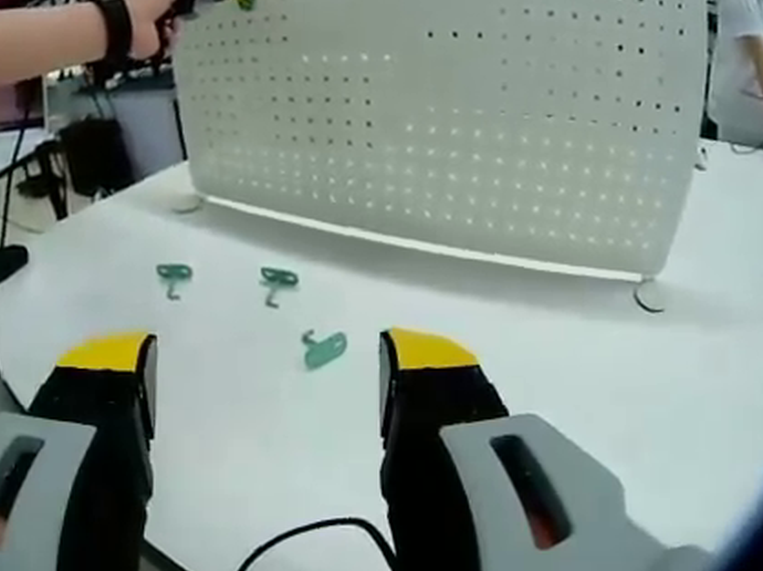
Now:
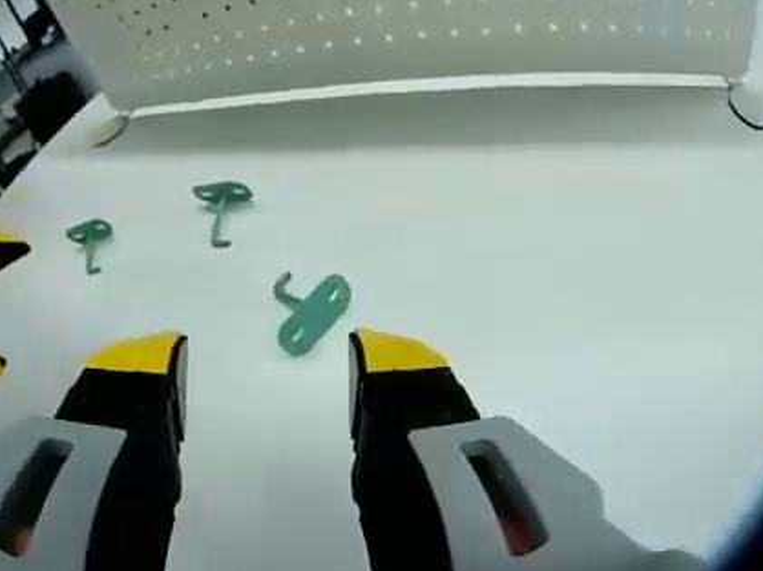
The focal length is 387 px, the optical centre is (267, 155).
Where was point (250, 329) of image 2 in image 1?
[283, 358]
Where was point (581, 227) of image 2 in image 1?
[486, 344]
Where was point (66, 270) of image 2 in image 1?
[150, 291]
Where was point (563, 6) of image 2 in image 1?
[522, 216]
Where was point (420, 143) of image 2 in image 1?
[407, 280]
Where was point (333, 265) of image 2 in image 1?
[339, 332]
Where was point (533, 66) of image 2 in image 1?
[495, 249]
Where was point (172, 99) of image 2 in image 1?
[246, 200]
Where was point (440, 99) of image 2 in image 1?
[429, 257]
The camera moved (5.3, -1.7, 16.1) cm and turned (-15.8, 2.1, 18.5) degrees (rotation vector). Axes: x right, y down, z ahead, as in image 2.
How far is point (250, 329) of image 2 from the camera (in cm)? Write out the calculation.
In image 1: (283, 358)
Lens distortion: too large to triangulate
Depth by eye ≈ 19.0 cm
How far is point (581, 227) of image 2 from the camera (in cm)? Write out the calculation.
In image 1: (486, 344)
Lens distortion: too large to triangulate
Depth by eye ≈ 15.0 cm
